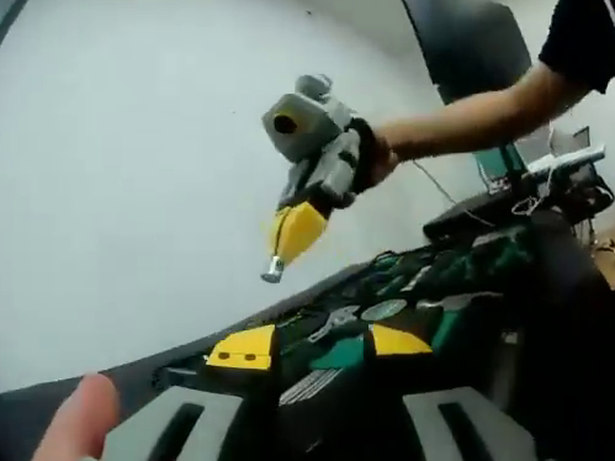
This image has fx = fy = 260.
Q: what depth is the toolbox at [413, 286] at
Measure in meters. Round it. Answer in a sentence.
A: The distance between the lens and the toolbox at [413, 286] is 0.33m.
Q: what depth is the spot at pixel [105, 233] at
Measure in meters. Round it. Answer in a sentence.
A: The distance between the lens and the spot at pixel [105, 233] is 0.44m.
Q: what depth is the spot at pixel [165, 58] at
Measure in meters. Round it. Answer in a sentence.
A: The distance between the lens and the spot at pixel [165, 58] is 0.61m.
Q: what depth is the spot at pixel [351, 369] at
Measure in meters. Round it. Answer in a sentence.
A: The distance between the lens and the spot at pixel [351, 369] is 0.18m.
